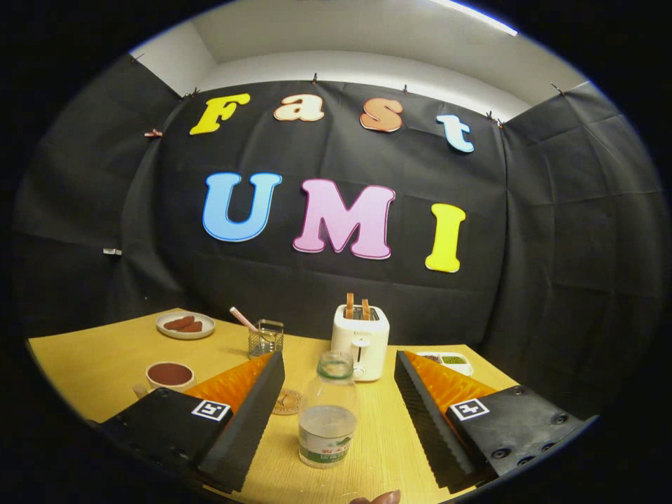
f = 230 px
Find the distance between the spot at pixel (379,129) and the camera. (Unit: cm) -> Approx. 87.1 cm
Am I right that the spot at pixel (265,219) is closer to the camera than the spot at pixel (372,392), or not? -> No
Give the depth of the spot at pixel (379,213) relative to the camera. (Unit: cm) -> Approx. 81.3 cm
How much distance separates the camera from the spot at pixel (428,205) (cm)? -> Approx. 81.8 cm
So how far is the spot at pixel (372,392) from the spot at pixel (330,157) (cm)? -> Approx. 89.0 cm
